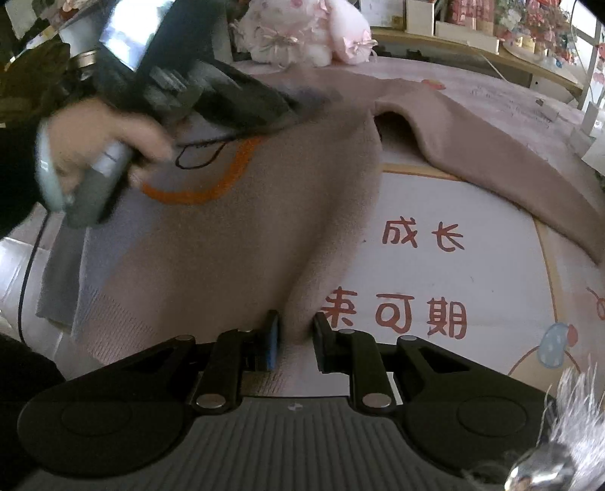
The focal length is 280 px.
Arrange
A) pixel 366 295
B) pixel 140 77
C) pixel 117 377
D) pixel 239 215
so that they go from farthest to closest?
pixel 239 215 → pixel 366 295 → pixel 140 77 → pixel 117 377

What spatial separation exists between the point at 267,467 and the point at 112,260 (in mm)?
213

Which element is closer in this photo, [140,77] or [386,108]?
[140,77]

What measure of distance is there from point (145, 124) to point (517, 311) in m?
0.269

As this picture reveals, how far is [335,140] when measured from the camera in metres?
0.209

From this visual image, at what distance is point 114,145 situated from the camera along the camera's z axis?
0.138m

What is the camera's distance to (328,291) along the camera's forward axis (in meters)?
0.150

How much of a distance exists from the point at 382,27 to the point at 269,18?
0.750ft

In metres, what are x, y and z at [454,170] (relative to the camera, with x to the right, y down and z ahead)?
(0.146, -0.073, 0.217)

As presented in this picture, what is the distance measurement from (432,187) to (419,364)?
0.629 ft

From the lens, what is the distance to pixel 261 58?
1.354 ft

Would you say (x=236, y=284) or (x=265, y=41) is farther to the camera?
(x=265, y=41)

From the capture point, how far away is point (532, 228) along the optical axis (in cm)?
17.7

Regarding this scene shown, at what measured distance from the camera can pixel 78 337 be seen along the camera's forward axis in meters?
0.148

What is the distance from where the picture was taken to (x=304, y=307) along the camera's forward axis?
5.45 inches

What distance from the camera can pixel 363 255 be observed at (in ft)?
0.631

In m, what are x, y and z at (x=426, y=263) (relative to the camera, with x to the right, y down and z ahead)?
(0.093, 0.008, 0.181)

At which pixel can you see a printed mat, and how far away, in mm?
(453, 264), 176 mm
